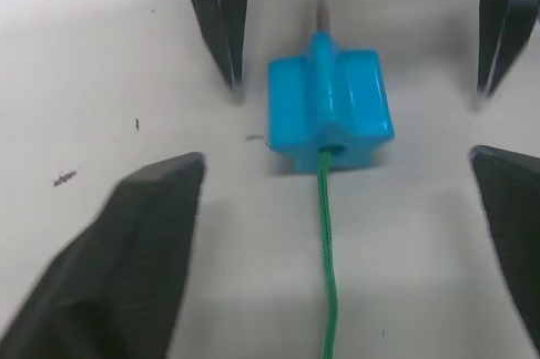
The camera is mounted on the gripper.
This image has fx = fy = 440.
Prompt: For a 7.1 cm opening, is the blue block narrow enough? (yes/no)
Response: Yes.

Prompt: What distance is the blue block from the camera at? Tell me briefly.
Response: It's about 10.8 cm away.

